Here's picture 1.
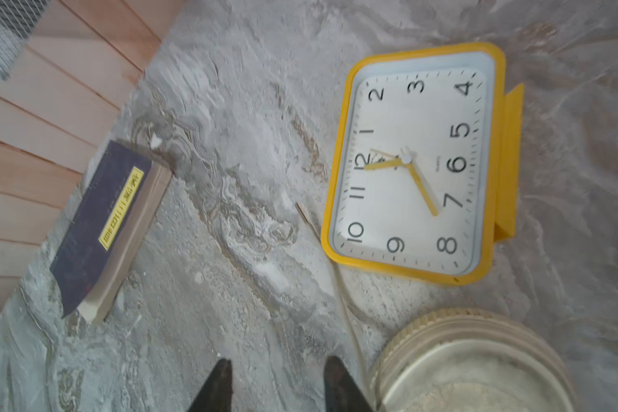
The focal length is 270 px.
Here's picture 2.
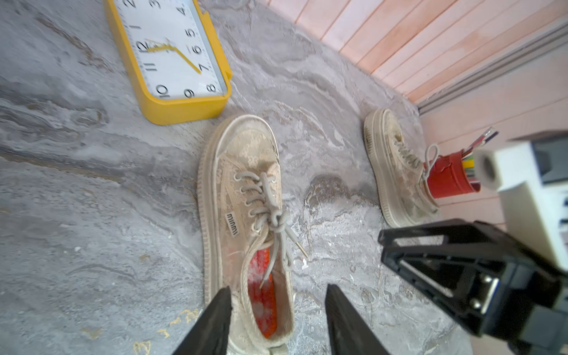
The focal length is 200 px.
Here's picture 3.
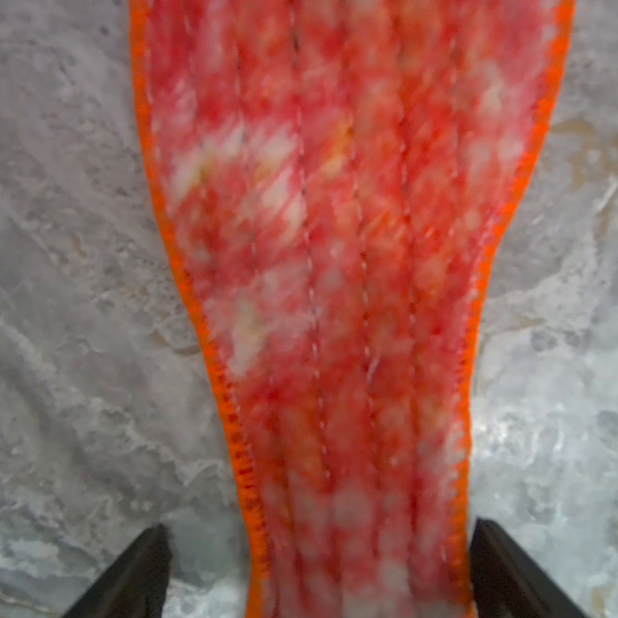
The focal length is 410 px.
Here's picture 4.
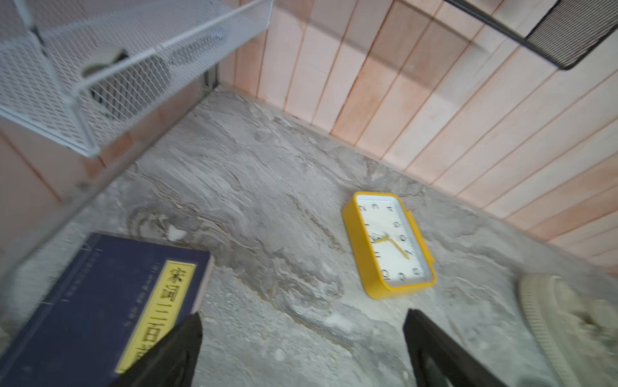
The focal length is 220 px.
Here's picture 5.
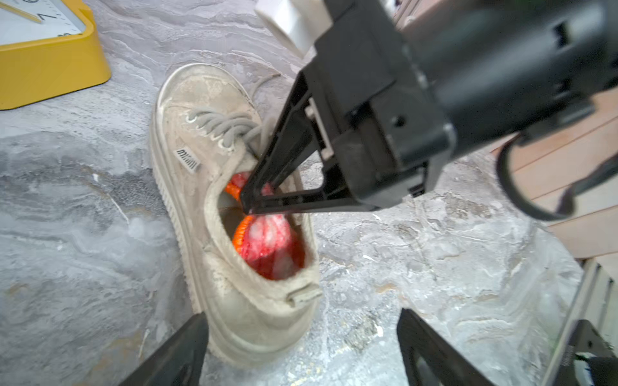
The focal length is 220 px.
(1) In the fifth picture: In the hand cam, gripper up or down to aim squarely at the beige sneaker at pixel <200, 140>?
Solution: Up.
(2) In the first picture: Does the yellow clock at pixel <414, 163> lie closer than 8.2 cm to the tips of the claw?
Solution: No.
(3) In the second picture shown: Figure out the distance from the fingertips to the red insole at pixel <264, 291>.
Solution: 12.5 cm.
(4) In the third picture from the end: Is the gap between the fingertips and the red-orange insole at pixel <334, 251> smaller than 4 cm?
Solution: No.
